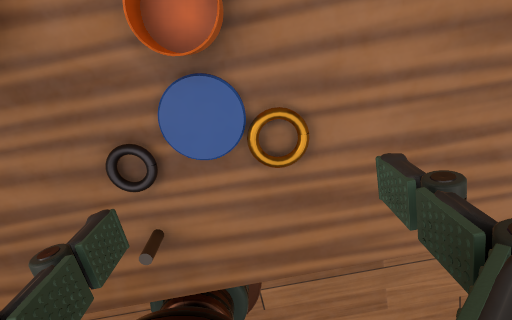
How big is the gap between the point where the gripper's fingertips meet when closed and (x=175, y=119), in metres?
0.31

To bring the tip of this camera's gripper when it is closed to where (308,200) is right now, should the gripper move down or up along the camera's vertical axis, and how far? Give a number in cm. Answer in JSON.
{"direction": "down", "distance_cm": 4.1}

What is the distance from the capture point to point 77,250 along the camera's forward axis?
14.0 centimetres

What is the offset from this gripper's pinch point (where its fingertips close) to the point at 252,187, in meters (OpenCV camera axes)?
(-0.001, 0.019, 0.322)

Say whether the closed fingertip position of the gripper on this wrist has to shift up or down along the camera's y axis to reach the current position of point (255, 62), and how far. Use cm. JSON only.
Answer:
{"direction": "up", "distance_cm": 15.5}

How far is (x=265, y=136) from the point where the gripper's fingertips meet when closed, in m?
0.30

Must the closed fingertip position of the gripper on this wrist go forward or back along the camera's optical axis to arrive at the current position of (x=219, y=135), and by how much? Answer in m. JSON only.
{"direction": "forward", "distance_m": 0.285}

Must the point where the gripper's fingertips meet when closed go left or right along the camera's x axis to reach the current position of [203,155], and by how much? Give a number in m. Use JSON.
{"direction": "left", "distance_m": 0.072}

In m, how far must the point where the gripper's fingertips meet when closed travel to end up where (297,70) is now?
0.31

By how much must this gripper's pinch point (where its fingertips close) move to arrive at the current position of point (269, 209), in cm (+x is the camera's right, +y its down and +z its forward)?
(2.6, 5.5, 33.5)

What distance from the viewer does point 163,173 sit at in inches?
19.03

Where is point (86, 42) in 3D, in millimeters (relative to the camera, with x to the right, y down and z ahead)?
(-224, -155, 421)

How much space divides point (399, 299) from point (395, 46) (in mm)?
1598

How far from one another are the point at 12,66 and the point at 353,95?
0.47m

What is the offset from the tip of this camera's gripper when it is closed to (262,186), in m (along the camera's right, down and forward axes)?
(0.015, 0.018, 0.321)

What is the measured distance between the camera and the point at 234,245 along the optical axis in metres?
0.53

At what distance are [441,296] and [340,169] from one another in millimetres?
1580

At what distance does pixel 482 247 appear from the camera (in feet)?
0.31

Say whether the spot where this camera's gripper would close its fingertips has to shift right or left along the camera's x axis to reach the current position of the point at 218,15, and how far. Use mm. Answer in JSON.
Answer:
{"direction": "left", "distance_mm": 38}

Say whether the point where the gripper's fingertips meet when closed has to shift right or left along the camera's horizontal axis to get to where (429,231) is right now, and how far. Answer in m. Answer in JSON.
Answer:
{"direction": "right", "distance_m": 0.070}
